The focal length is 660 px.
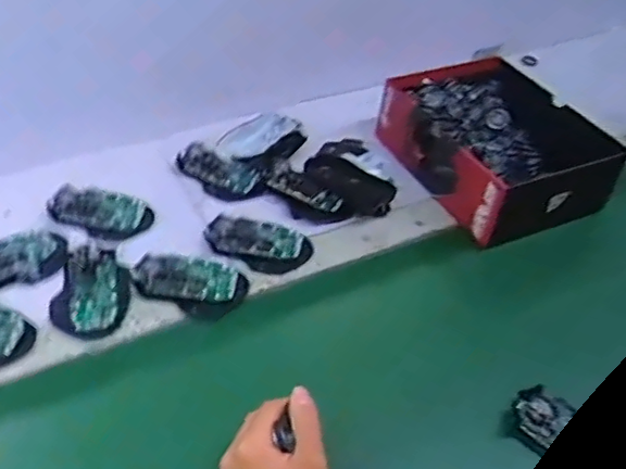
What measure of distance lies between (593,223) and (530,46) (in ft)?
1.232

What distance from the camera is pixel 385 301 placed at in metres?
0.712

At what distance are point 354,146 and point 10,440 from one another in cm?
49.4

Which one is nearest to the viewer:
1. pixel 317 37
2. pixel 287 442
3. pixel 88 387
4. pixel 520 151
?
pixel 287 442

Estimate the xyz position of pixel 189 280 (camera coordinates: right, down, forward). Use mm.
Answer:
(-123, 46, 655)

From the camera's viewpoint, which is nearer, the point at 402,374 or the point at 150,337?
the point at 150,337

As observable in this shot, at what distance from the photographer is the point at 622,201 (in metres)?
0.792

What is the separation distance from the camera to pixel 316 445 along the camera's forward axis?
48.4cm

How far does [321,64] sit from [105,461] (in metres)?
0.834

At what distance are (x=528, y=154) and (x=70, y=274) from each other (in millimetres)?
581

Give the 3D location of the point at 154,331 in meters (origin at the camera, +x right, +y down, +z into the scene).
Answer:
(-0.146, 0.090, 0.603)

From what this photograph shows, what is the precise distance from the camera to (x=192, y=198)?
2.505 feet

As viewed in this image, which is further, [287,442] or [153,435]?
[153,435]

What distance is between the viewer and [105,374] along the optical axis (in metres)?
0.570

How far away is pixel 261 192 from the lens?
0.762 m

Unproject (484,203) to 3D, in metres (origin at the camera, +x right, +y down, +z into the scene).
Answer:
(0.184, -0.033, 0.727)

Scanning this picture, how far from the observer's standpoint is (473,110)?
89.0 cm

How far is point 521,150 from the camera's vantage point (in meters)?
0.872

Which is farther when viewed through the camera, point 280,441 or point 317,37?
point 317,37

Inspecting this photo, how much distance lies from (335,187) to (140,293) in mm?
258

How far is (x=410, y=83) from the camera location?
84.7 cm

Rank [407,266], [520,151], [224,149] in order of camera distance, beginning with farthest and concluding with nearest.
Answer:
[520,151] → [224,149] → [407,266]

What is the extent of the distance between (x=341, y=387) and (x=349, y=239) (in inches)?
6.41
